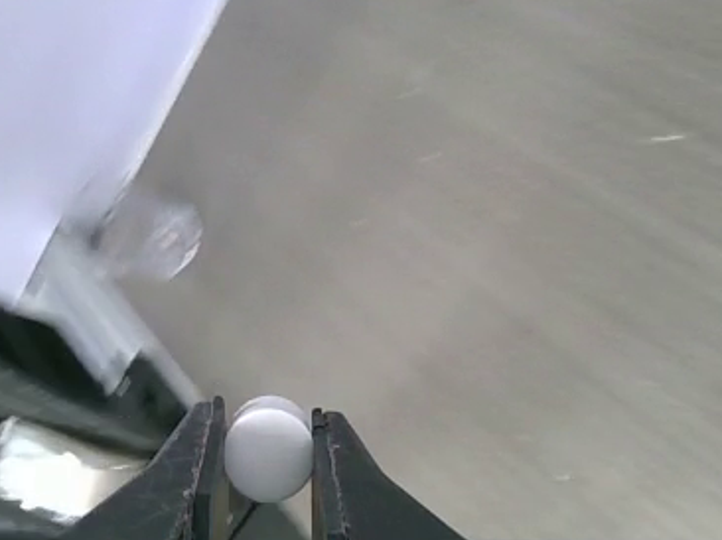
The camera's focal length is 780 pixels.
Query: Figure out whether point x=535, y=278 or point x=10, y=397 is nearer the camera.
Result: Point x=10, y=397
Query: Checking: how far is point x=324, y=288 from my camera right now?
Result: 61.0 centimetres
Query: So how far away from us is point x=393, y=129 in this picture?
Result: 59.3 centimetres
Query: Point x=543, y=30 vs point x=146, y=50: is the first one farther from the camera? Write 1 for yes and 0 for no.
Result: 0
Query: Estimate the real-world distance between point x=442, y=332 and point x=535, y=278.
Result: 7.5 centimetres
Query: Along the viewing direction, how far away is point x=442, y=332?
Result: 54.5 centimetres
